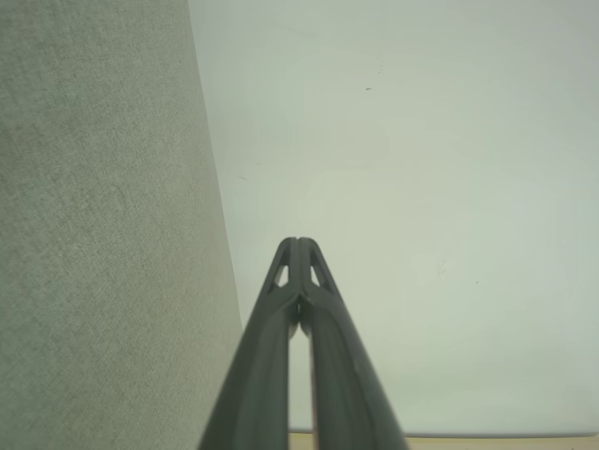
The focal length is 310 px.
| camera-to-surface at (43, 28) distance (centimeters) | 14 |
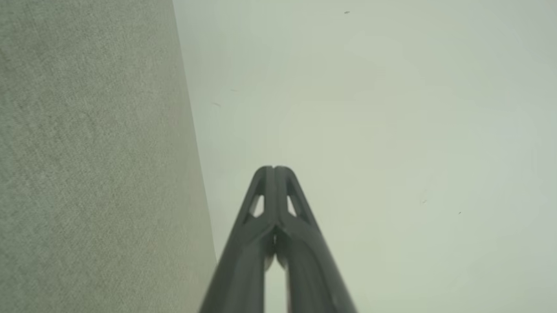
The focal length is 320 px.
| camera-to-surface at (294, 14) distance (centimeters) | 45 |
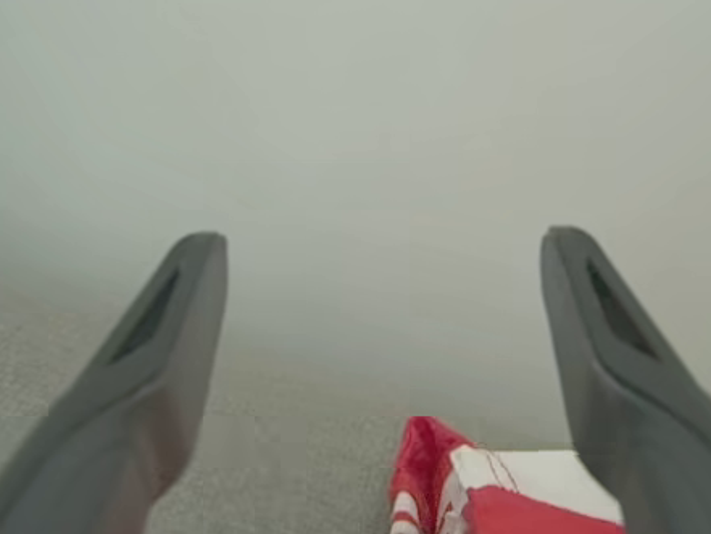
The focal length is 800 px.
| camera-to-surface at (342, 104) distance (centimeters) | 44 |
